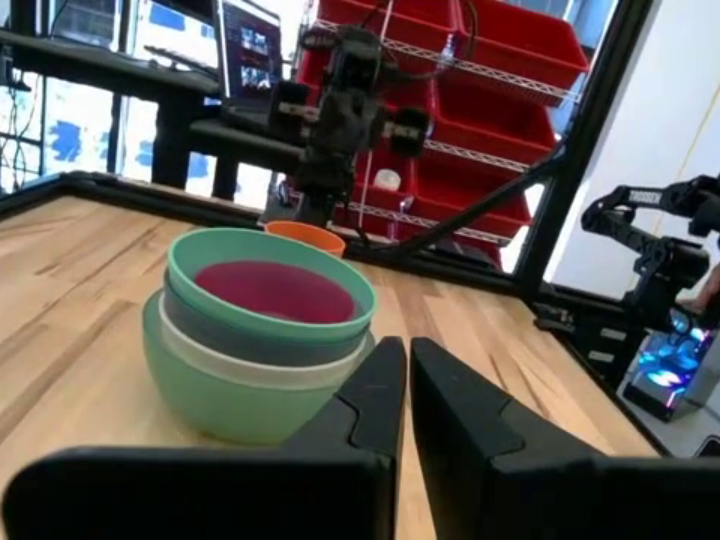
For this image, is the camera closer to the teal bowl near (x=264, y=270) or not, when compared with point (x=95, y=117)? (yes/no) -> Yes.
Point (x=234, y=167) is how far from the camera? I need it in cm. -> 107.1 cm.
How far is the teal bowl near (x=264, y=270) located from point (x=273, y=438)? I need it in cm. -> 15.1 cm.
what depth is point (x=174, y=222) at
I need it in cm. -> 74.3 cm.
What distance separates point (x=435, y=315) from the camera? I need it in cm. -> 66.8 cm.
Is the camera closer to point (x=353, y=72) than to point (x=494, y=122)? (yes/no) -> Yes.
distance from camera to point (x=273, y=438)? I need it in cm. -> 31.8 cm.
